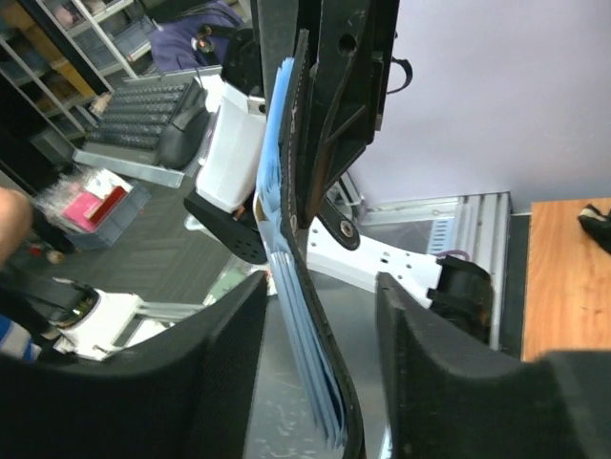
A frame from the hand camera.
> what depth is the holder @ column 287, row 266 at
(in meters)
0.116 m
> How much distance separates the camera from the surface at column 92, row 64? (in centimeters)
399.8 cm
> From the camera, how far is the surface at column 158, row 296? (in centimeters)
250.0 cm
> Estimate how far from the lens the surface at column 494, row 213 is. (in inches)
27.5 in
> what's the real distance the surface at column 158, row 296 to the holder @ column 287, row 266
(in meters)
2.561 m
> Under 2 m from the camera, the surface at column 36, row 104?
no
